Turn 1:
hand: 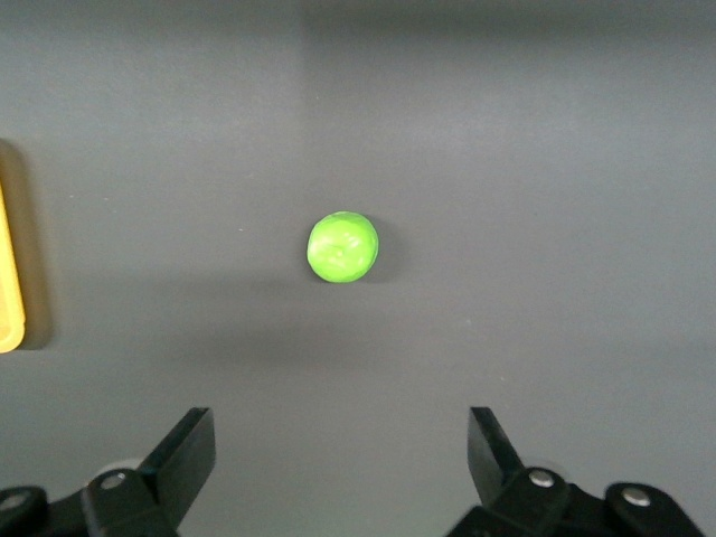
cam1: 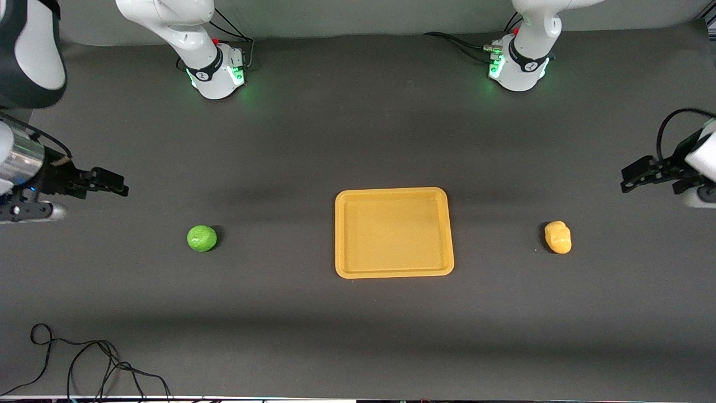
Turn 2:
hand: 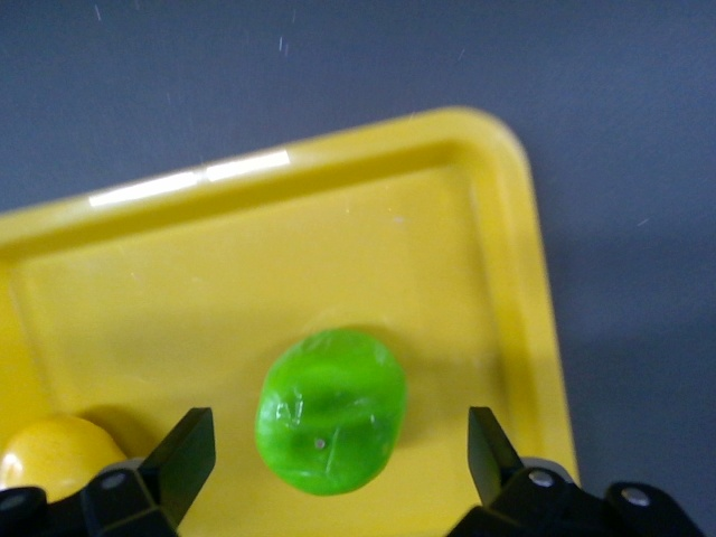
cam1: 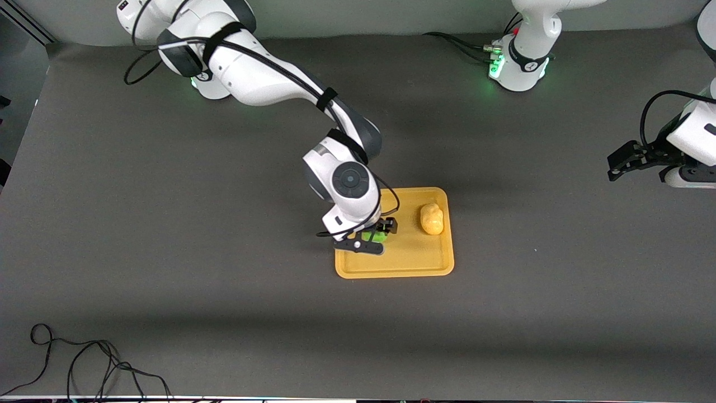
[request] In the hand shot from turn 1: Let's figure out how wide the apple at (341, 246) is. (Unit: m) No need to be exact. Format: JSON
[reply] {"estimate_m": 0.08}
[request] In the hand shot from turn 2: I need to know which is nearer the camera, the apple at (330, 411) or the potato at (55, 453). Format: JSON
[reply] {"estimate": "apple"}
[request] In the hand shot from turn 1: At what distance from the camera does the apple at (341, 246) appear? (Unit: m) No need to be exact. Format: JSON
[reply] {"estimate_m": 0.44}
